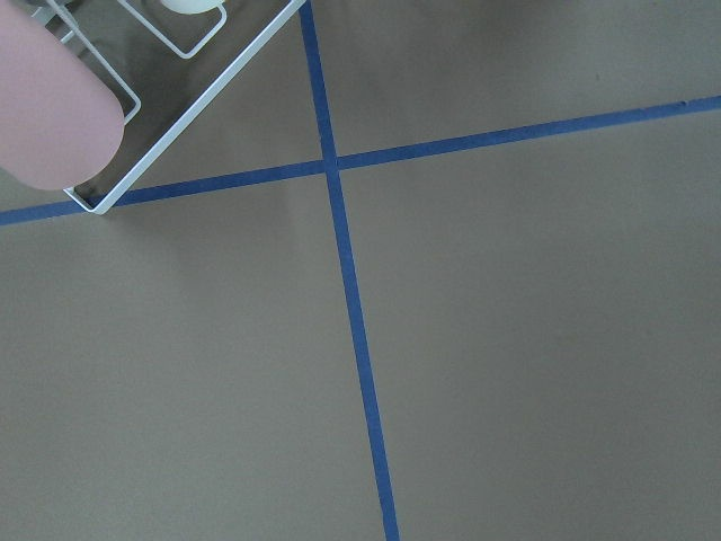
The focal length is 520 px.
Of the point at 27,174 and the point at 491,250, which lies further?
the point at 491,250

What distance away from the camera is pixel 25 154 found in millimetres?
289

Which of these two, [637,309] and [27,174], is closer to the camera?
[27,174]

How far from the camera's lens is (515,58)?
0.391m

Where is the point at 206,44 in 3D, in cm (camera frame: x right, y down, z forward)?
(-11.5, -17.1, 39.1)

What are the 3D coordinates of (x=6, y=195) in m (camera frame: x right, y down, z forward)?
(-0.265, -0.058, 0.389)

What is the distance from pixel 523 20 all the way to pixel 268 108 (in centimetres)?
20.1

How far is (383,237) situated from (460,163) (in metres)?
0.079

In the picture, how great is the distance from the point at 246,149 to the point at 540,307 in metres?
0.247

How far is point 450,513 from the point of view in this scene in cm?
38.0

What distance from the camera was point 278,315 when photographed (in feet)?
1.265

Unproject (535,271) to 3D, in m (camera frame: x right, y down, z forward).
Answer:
(0.129, -0.002, 0.386)

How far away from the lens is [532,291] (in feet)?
1.265

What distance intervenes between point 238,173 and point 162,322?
0.406ft

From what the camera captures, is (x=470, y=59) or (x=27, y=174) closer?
(x=27, y=174)

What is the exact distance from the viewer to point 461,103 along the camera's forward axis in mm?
390

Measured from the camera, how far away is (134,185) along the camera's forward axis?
0.389 metres

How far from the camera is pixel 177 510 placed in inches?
14.99

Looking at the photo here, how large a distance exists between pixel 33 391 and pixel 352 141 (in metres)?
0.298

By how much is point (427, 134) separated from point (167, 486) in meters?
0.321

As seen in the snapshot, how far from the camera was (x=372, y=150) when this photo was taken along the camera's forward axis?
1.276ft
